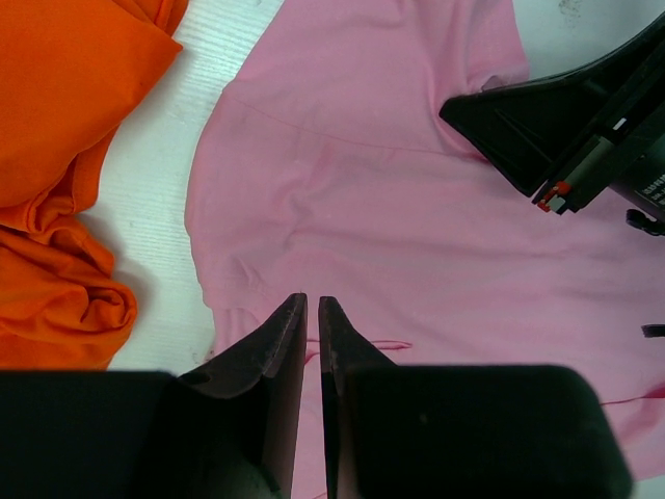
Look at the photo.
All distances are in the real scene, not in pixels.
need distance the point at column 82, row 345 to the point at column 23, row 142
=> I get 13 cm.
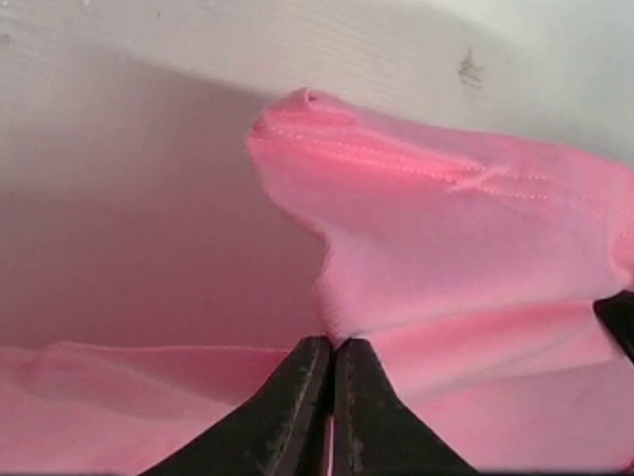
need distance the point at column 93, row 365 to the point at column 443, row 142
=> I get 15 cm.
